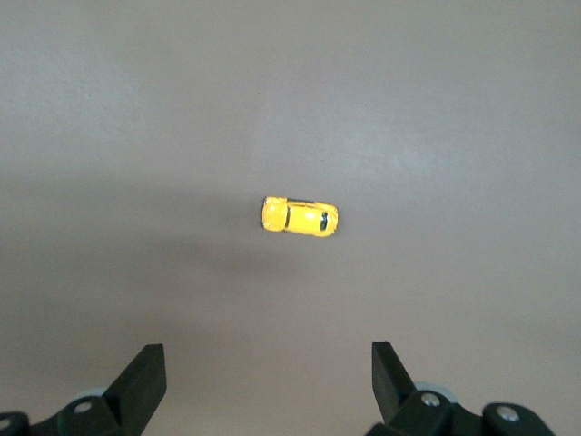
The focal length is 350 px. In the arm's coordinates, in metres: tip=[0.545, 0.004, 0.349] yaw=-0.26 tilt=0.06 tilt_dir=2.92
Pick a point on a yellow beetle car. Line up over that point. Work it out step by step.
Yellow beetle car: at (303, 217)
Where the gripper would land: (298, 231)
Gap right in the picture ≈ 0.009 m
Gap up in the picture ≈ 0.025 m
Picture right, in the arm's axes = (cos(yaw), sin(yaw)) = (cos(-0.26), sin(-0.26)) = (0.966, -0.257)
Picture up, in the arm's axes = (-sin(yaw), cos(yaw)) = (0.257, 0.966)
Move = gap right × picture right + gap up × picture up = 0.009 × (0.966, -0.257) + 0.025 × (0.257, 0.966) = (0.015, 0.022) m
Target = tip + move = (0.545, 0.004) + (0.015, 0.022) = (0.560, 0.026) m
Length of the move = √(0.015² + 0.022²) = 0.027 m
Lined up before moving (within 0.02 m)? 0.027 ≥ 0.02, so no
